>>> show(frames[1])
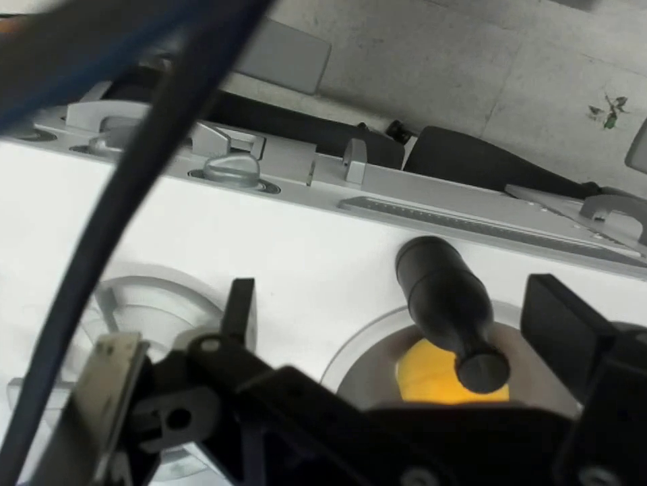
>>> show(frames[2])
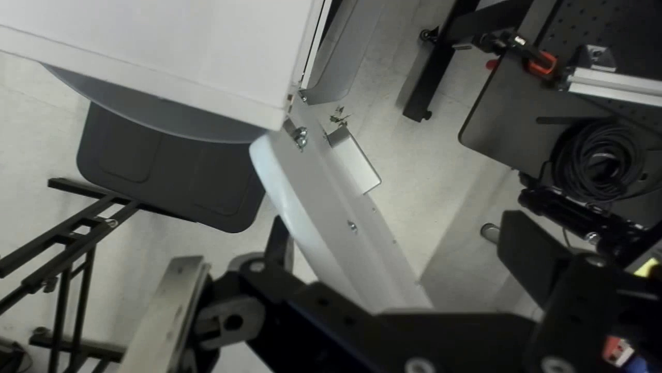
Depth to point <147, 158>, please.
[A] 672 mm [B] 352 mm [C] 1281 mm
C

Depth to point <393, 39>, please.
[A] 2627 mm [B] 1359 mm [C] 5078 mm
B

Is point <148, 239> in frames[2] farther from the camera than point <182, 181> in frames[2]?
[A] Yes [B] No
A

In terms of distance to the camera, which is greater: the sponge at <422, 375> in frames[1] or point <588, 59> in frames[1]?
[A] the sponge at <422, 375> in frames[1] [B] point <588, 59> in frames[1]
B

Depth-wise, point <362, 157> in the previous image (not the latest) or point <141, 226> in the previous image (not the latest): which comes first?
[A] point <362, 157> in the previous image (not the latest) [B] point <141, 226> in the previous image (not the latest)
B

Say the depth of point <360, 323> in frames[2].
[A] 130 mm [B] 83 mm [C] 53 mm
B

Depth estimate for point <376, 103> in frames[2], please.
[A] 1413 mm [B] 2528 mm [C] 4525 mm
A

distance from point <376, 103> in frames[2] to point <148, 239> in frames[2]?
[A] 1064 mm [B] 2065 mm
A

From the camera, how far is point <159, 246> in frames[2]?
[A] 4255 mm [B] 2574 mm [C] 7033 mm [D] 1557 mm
D

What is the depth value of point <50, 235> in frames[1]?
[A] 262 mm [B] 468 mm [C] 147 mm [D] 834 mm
A

